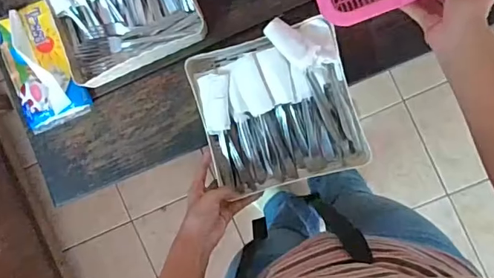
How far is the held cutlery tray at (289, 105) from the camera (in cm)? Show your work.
Endpoints: (272, 20), (318, 176)
Physical span ~ 23.0 cm
Span in pixels = sqrt((318 - 272)**2 + (176 - 20)**2) = 163 px
Focal length ~ 460 px
Distance = focal length * physical span / span in pixels = 460 * 23.0 / 163 = 64.9 cm
